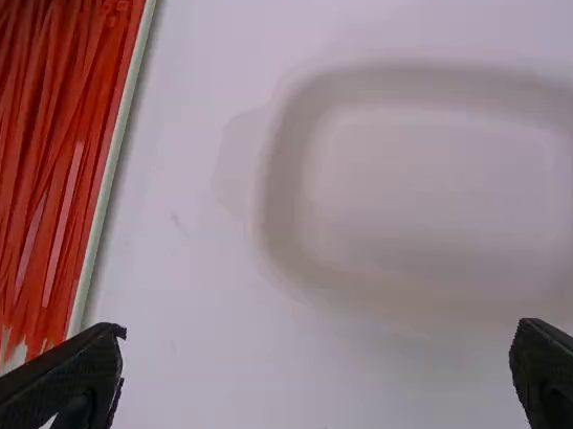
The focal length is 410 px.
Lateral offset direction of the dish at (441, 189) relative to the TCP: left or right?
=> Right
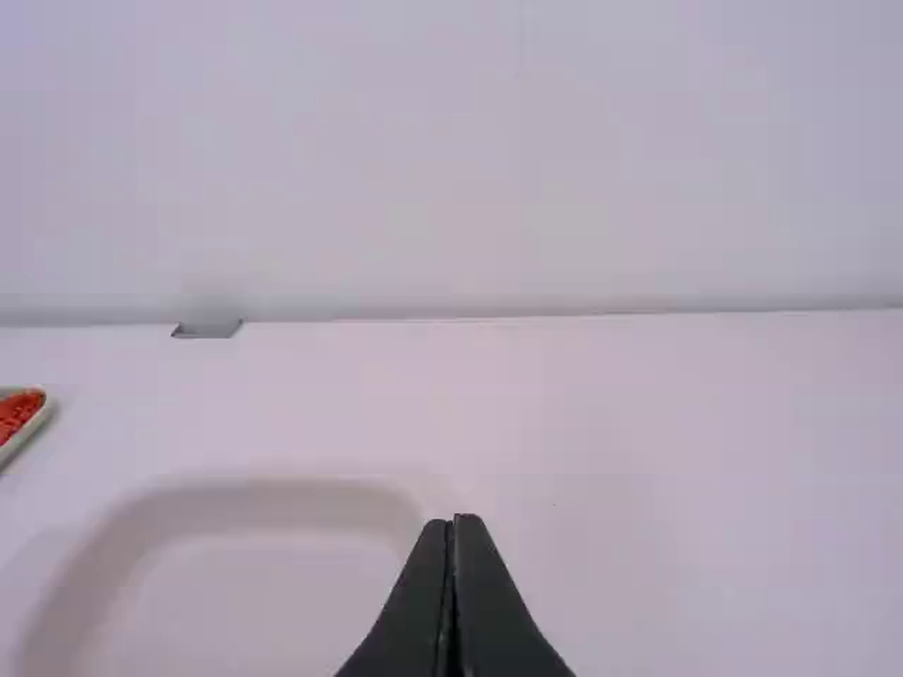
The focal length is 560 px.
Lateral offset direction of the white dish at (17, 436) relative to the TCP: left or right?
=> Left
